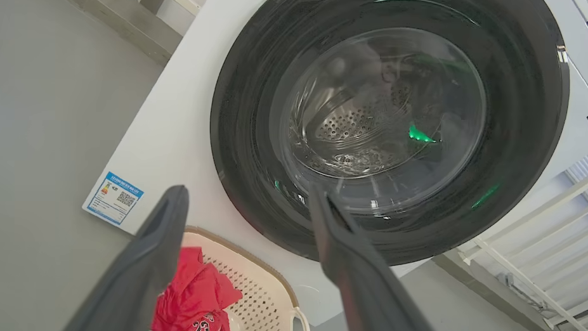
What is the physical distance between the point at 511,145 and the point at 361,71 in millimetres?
224

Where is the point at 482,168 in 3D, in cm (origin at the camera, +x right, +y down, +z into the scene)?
(26.6, 0.4, 48.1)

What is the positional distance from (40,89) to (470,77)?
2.761 feet

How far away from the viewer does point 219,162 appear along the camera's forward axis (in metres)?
0.438

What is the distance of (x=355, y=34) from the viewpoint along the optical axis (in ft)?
1.247

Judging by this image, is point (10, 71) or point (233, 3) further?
point (10, 71)

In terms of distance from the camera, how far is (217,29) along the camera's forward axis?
0.359 meters

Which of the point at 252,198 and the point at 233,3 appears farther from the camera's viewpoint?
the point at 252,198

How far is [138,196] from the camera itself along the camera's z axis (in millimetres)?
508

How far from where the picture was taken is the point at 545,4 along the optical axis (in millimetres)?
342

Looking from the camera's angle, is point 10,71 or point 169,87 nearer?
point 169,87

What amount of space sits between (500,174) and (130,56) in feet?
3.381

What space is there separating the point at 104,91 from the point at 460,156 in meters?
0.830

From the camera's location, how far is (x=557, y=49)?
0.371 meters

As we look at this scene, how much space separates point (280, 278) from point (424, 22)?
0.482m

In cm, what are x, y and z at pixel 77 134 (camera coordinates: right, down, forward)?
(-47.9, -6.6, 63.5)

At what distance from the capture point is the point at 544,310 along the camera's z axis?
1.971m

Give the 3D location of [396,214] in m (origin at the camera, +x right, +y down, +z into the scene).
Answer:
(0.161, 0.078, 0.536)

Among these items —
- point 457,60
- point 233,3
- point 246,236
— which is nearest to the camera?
point 233,3

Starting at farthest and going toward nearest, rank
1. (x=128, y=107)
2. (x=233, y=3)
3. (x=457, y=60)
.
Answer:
(x=128, y=107) → (x=457, y=60) → (x=233, y=3)

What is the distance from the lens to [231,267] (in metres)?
0.594

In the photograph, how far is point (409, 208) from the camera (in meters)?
0.533

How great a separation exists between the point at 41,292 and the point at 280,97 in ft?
1.453
